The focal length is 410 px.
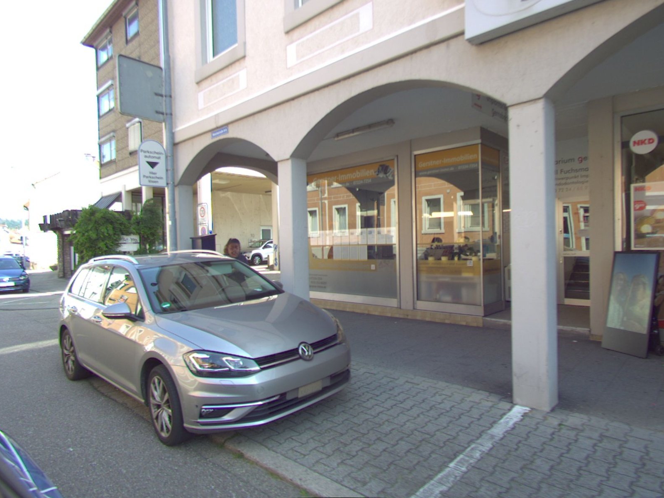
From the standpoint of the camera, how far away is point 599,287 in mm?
8687

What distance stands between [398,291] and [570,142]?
439 centimetres

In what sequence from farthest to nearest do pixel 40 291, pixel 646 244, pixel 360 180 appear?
1. pixel 40 291
2. pixel 360 180
3. pixel 646 244

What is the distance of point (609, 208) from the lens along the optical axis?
1094 centimetres

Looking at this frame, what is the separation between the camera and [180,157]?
7.78 m

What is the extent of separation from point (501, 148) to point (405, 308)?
3.37 metres

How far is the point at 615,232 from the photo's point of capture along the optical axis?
9877 mm

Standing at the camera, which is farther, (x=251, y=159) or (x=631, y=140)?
(x=251, y=159)

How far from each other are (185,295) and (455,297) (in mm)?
4659

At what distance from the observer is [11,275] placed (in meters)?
17.7

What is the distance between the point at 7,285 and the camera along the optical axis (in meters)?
17.5

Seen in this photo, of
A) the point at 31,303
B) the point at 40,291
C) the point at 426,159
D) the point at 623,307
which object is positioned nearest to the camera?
the point at 623,307

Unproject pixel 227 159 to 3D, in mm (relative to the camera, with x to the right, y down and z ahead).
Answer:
(-2181, -1828, 8739)

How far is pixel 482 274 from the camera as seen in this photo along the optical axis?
7.03 metres

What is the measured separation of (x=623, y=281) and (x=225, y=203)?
22.9m

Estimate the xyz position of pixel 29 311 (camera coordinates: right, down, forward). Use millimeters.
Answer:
(-8786, 1752, 12297)

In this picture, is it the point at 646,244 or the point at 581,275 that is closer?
the point at 646,244

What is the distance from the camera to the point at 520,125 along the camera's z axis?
355 centimetres

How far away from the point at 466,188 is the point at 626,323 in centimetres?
532

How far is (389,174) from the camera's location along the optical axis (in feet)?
27.0

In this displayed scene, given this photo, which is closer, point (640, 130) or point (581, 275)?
point (640, 130)

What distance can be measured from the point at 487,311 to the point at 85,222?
1970 centimetres

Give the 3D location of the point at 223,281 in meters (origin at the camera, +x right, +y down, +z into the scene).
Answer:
(-1.42, 0.41, 5.47)
